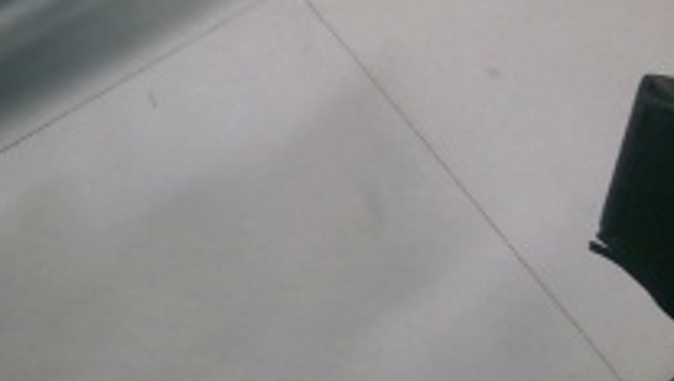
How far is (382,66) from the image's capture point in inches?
6.05

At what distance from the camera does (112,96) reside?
13.0cm

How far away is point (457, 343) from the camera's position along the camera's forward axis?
139mm

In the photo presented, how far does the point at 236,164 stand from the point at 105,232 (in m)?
0.028

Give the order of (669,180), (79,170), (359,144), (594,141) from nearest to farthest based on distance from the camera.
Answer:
(669,180) → (79,170) → (359,144) → (594,141)

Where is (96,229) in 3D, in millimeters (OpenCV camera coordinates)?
(-43, 7, 121)

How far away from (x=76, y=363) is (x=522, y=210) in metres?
0.093

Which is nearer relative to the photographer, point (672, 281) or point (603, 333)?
point (672, 281)

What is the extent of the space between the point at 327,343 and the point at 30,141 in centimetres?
6.5

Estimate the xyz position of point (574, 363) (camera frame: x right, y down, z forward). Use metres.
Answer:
(0.044, 0.033, 0.146)

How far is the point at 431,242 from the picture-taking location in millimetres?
144

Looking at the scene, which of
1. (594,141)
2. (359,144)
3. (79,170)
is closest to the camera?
(79,170)

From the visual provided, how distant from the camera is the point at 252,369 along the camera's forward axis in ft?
0.403

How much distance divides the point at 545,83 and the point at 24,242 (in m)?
0.117

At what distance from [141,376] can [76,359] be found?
0.011 m

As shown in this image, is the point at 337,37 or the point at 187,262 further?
the point at 337,37

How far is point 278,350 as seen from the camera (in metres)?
0.126

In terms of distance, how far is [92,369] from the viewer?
11.3cm

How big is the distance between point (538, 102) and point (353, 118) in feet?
0.146

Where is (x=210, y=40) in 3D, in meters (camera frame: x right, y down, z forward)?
(-0.026, -0.031, 0.141)

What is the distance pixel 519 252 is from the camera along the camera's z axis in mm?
150

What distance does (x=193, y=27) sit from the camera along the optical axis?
141mm

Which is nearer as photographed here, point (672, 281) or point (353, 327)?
point (672, 281)
